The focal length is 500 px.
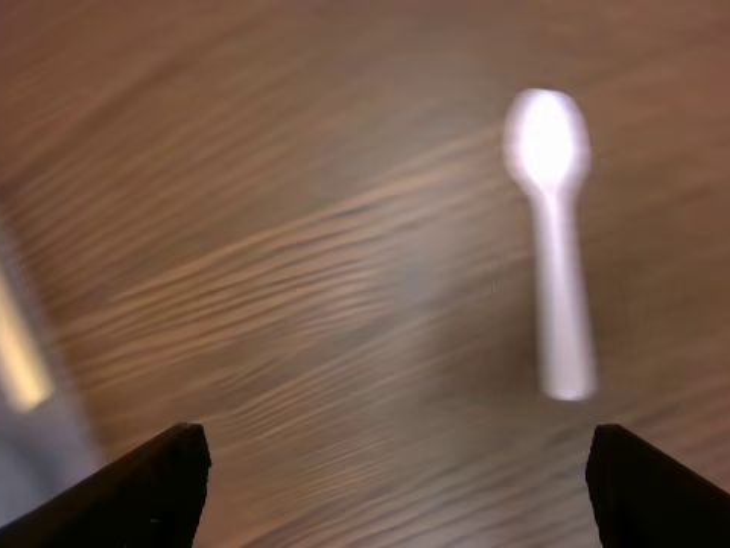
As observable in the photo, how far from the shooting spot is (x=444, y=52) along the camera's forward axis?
0.873 feet

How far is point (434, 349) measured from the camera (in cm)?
27.5

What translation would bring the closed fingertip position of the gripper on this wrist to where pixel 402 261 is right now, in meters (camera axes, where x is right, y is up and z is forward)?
(0.017, 0.042, 0.182)

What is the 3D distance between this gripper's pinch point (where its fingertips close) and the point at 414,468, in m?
0.20

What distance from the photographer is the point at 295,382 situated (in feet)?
0.96

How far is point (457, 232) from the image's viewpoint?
0.27 metres

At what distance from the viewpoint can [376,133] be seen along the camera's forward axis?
276 mm

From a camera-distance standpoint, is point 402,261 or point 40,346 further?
point 40,346

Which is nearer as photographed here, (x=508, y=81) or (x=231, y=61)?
(x=508, y=81)

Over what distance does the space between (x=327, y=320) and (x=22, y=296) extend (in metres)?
0.21

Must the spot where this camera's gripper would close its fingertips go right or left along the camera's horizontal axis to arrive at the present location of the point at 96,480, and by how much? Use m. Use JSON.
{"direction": "left", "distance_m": 0.042}

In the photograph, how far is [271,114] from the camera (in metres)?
0.29

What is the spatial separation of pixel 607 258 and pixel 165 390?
27.1 centimetres

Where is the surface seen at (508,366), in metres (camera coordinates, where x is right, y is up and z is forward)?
(0.079, -0.050, 0.267)

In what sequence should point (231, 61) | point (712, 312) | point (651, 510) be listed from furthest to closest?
point (231, 61), point (712, 312), point (651, 510)

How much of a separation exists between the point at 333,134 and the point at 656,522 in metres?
0.25

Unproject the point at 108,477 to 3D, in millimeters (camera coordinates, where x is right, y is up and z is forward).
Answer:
(-36, -29, 72)

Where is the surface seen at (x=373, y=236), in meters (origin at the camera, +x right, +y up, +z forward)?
(0.005, 0.021, 0.280)

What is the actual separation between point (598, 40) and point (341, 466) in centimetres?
27.4

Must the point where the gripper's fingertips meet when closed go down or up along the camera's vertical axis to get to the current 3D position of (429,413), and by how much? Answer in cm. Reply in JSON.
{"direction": "down", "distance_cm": 4.4}

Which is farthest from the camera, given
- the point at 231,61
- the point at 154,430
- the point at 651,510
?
the point at 154,430

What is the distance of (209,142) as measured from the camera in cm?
29.8

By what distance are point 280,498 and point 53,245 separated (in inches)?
8.46

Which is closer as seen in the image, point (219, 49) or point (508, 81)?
point (508, 81)

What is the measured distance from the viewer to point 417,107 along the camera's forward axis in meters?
0.27

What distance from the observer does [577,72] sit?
0.826 feet

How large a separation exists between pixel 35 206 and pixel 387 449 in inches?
10.65
